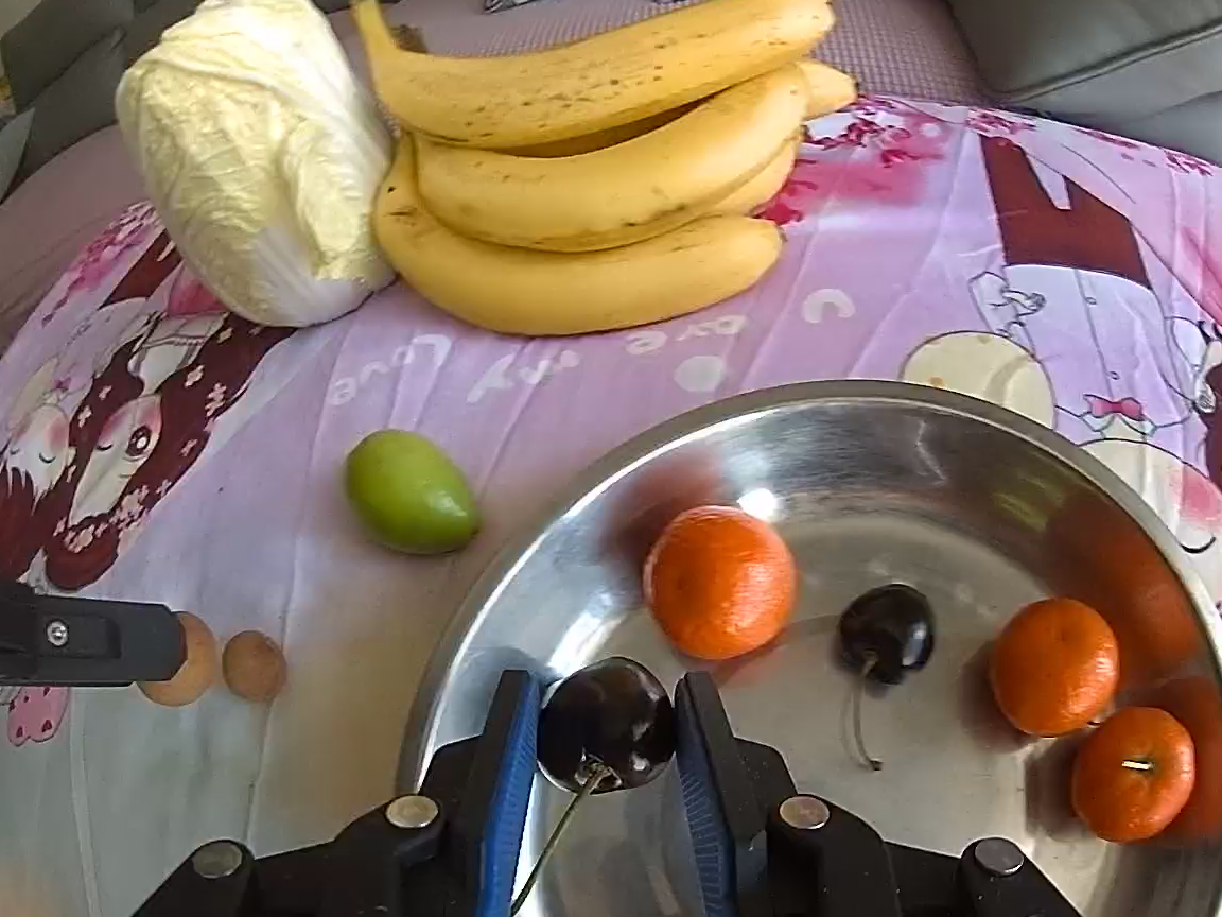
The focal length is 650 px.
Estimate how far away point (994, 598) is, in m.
0.171
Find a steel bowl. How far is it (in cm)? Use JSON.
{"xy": [943, 494], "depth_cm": 18.0}
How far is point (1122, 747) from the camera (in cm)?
11.9
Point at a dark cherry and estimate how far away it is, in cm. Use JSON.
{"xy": [607, 714], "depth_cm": 11.4}
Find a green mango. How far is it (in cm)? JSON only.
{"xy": [413, 499], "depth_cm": 20.4}
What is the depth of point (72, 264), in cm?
46.4
